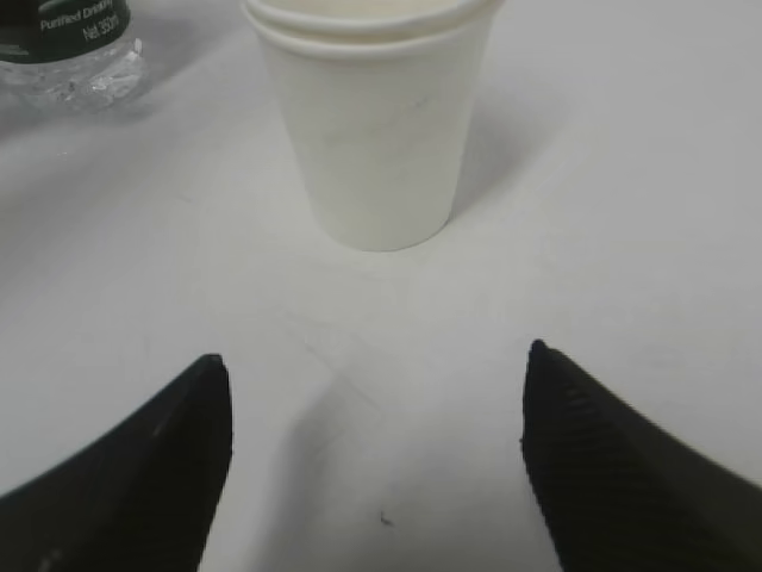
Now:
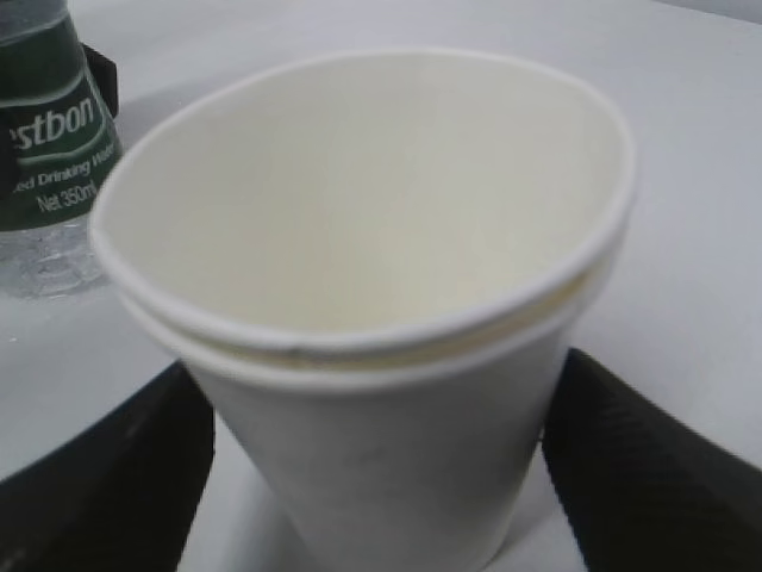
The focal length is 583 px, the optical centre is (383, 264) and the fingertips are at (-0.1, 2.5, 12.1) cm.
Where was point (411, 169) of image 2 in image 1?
out of view
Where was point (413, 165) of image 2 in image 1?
out of view
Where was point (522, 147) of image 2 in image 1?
out of view
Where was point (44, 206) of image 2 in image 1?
[88, 35]
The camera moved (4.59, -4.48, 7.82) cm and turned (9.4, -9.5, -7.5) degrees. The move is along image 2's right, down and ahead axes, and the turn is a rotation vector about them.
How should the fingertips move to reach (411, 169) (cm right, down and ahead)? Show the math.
Match in image 1: out of view, so can't triangulate
Depth ≈ 12.0 cm
Right of the camera = (x − centre x) × depth / focal length = (411 − 383) × 12.0 / 583 = 0.6 cm
Down from the camera = (y − centre y) × depth / focal length = (169 − 264) × 12.0 / 583 = -2.0 cm
Offset = (right, down, depth) − fingertips = (0.6, -2.0, 12.0) − (-0.1, 2.5, 12.1) = (0.7, -4.5, -0.1) cm
Is that point where the fingertips would close? no
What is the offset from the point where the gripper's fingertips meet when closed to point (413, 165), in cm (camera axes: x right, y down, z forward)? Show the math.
Match in image 1: out of view, so can't triangulate
Depth ≈ 12.0 cm
Right of the camera = (x − centre x) × depth / focal length = (413 − 383) × 12.0 / 583 = 0.6 cm
Down from the camera = (y − centre y) × depth / focal length = (165 − 264) × 12.0 / 583 = -2.0 cm
Offset = (right, down, depth) − fingertips = (0.6, -2.0, 12.0) − (-0.1, 2.5, 12.1) = (0.7, -4.5, -0.1) cm
Is that point where the fingertips would close? no
